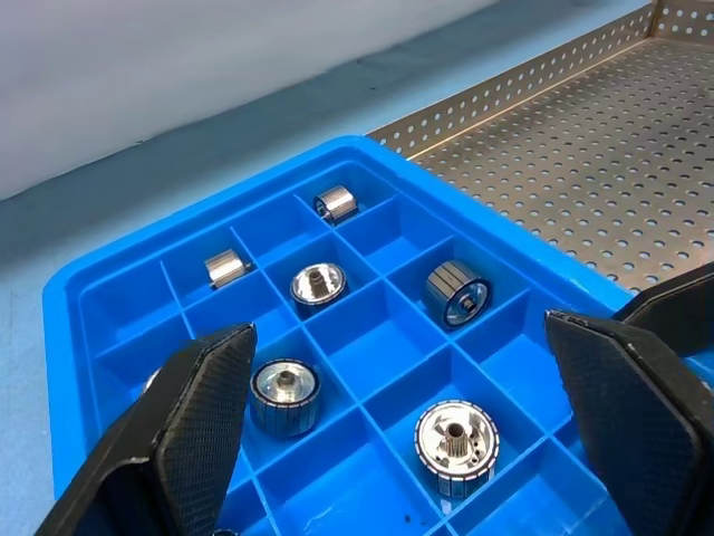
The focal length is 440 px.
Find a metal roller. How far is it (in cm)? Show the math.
Pixel: (283, 385)
Edges: (285, 359), (285, 436)
Apparent span = 436 - 359 = 77 px
True span ≈ 3.8 cm
Depth = focal length · true span / apparent span = 440 · 3.8 / 77 = 21.7 cm
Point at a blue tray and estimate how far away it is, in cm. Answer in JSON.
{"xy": [135, 298], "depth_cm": 28.8}
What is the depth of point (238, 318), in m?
0.276
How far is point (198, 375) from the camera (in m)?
0.074
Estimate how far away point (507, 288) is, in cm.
23.7
